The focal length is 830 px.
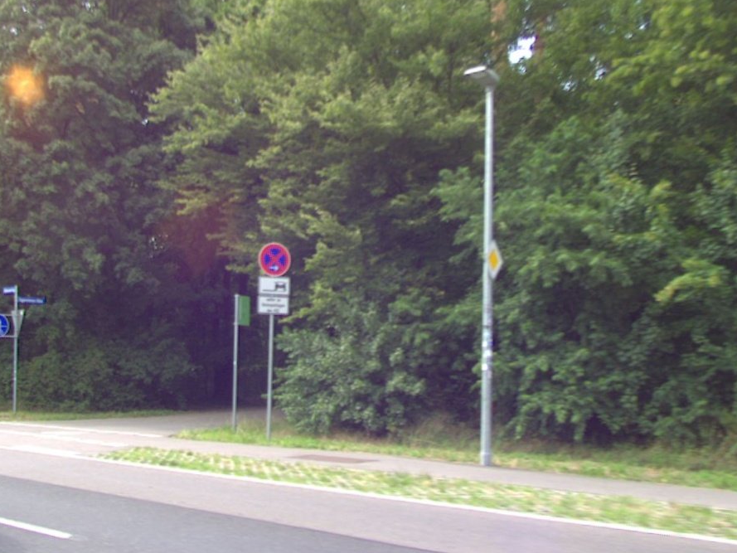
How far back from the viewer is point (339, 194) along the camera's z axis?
17098 mm

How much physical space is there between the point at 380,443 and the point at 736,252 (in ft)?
21.4

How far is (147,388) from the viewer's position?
25.1 m

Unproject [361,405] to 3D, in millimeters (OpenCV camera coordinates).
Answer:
(-150, 2355, 15547)

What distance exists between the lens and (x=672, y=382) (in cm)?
1417

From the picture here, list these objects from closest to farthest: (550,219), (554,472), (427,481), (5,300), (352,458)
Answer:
(427,481) → (554,472) → (352,458) → (550,219) → (5,300)

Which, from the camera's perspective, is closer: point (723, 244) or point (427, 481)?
point (427, 481)

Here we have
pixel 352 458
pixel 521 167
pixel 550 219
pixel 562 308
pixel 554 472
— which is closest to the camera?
pixel 554 472

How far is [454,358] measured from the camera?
15.7m

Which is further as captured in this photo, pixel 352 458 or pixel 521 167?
pixel 521 167

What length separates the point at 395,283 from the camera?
52.8ft

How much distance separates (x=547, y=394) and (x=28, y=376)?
17561 millimetres

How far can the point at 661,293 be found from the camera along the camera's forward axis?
13.8 meters

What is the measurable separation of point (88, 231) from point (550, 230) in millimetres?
14595

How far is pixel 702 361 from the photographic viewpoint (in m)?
13.1

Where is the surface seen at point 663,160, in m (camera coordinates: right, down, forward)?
(5.73, -2.17, 17.43)

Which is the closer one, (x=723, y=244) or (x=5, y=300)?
(x=723, y=244)

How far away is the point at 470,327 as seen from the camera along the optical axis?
49.3 ft

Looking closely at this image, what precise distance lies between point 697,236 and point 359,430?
23.0ft

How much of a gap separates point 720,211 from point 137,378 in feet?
57.3

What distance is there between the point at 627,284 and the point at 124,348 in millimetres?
17506

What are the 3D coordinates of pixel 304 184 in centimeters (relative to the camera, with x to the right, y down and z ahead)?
(-141, -191, 1798)

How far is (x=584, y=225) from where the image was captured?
13.4m
